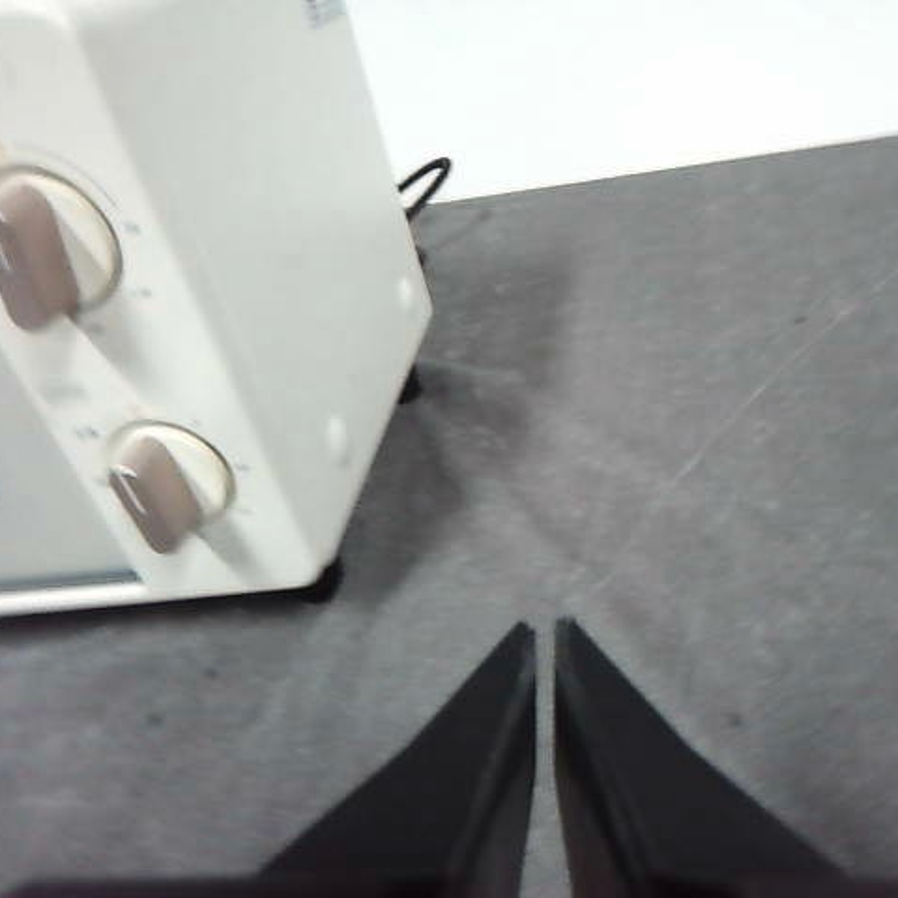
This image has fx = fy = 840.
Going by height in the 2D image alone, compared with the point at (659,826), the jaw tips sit higher.
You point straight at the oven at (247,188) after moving 8.9 centimeters left and 5.2 centimeters up.
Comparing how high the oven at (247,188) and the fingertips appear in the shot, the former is higher.
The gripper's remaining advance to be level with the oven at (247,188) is 16.4 centimeters.
